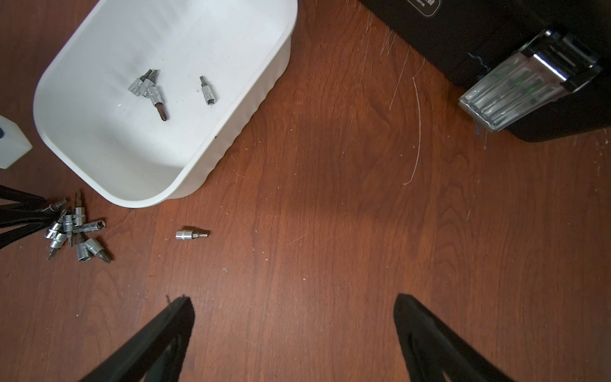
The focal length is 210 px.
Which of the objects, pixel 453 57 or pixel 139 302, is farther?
pixel 139 302

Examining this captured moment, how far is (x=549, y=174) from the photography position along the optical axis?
8.79 inches

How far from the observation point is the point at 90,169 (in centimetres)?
18.7

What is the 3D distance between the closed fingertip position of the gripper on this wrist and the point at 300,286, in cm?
13.8

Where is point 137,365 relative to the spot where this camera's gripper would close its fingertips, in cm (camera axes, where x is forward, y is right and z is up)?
(-3.4, -4.6, 0.4)

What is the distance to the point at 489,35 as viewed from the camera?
0.175 metres

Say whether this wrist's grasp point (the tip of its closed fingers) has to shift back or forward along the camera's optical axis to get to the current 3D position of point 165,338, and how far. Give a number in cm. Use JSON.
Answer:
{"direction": "back", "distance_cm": 2.3}

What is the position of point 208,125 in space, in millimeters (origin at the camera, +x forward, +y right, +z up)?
(246, -100, 66)

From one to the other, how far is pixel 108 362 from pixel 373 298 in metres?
0.215

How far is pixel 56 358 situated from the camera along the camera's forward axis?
23.1 cm

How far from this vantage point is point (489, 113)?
198 millimetres

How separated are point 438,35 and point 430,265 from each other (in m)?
0.211

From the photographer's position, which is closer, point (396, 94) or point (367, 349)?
point (367, 349)

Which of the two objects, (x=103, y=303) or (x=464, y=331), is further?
(x=103, y=303)

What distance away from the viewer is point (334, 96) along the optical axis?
0.792 ft

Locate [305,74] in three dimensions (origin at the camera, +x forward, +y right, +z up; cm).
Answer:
(24.5, 0.9, 12.2)

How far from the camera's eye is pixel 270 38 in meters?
0.250

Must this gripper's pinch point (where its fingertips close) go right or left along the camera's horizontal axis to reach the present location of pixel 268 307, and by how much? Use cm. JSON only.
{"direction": "left", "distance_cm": 3.0}

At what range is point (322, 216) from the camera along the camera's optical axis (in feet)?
0.757

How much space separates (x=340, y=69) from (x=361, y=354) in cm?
28.4

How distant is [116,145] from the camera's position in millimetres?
243

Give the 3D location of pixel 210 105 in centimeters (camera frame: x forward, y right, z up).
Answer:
(24.8, -10.0, 8.9)

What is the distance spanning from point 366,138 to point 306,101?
0.077 m

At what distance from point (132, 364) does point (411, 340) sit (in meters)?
0.098

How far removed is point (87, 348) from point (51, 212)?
146 millimetres
